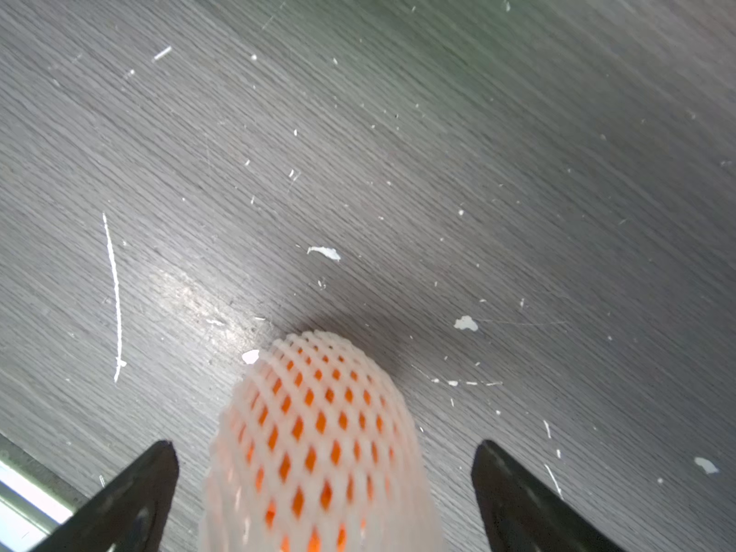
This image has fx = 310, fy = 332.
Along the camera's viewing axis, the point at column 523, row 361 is 6.2 inches out.
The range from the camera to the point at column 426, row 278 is 5.9 inches.
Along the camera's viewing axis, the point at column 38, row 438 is 5.6 inches out.
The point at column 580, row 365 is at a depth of 6.3 inches.
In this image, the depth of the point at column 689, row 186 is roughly 6.2 inches.
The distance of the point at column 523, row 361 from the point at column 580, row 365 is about 1.1 inches.
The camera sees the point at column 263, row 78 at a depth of 5.3 inches.
